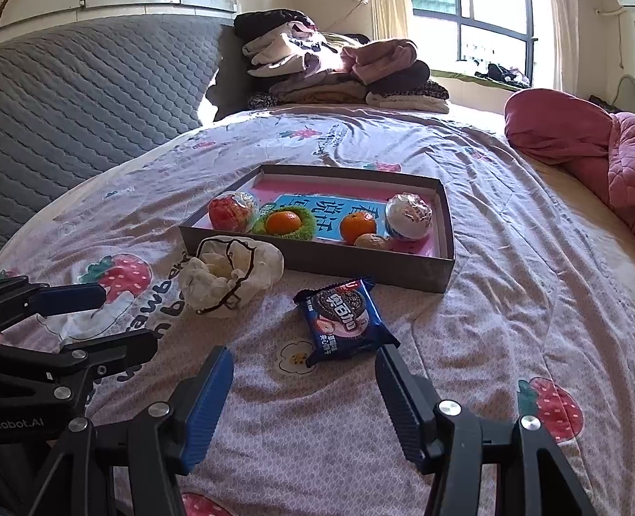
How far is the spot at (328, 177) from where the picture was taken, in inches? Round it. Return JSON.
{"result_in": 18}
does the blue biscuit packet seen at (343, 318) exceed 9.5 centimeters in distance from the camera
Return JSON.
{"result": true}
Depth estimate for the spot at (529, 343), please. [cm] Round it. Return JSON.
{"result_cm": 20}
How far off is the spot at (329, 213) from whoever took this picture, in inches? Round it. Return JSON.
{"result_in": 15}
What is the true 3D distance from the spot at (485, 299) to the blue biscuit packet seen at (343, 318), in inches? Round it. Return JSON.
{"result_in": 6}
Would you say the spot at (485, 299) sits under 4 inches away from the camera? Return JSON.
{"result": false}
